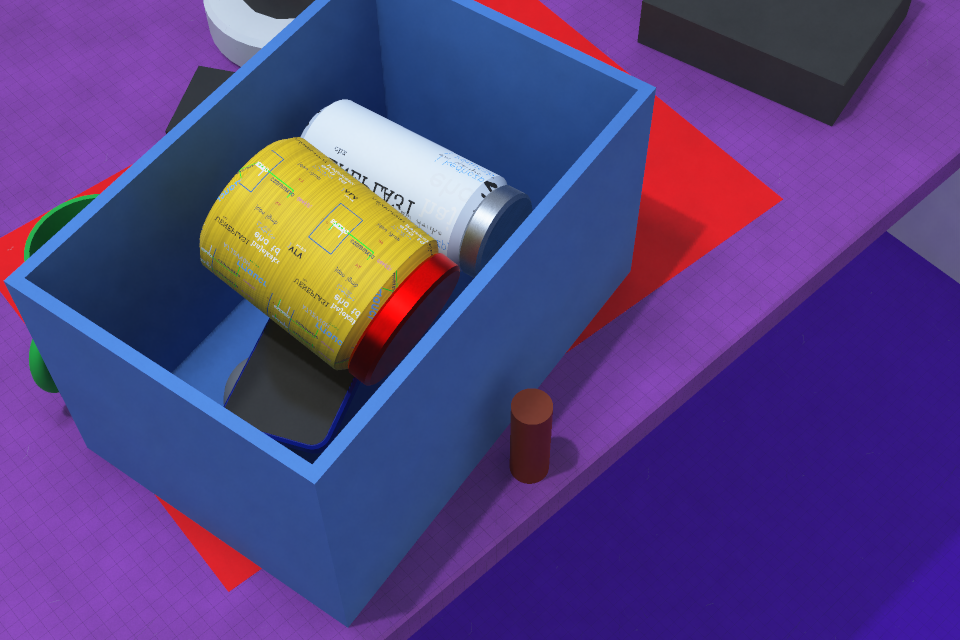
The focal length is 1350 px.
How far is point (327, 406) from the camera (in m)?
0.75
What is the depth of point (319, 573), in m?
0.71
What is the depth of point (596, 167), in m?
0.73
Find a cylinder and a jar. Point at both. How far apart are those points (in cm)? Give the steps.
Cylinder: at (530, 435), depth ~ 75.4 cm
Jar: at (423, 182), depth ~ 76.0 cm
Difference across the image ~ 15.4 cm
Depth difference = 76.0 - 75.4 = 0.6 cm
Total distance = sqrt(difference across the image**2 + depth difference**2) = sqrt(15.4**2 + 0.6**2) = 15.4 cm
